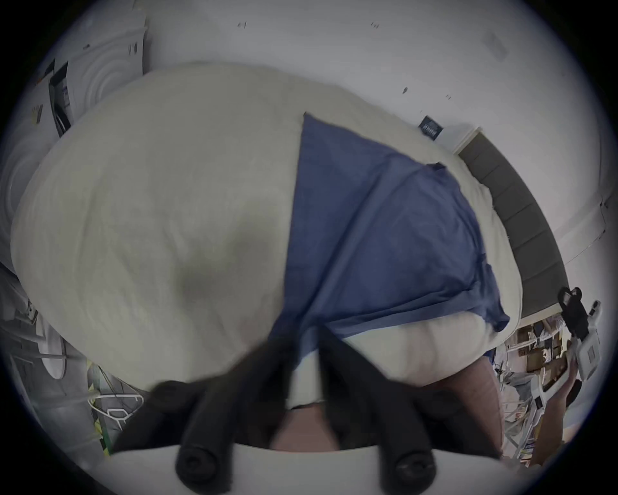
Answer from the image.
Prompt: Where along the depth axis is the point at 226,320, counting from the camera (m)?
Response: Roughly 0.155 metres.

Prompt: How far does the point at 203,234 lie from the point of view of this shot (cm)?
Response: Roughly 18.2 centimetres.

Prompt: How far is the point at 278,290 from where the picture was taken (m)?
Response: Roughly 0.185 metres.

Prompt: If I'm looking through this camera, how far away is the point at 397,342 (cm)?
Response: Roughly 20.5 centimetres.

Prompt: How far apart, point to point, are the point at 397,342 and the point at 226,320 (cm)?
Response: Roughly 21.1 centimetres.

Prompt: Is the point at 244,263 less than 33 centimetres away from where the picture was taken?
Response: Yep.

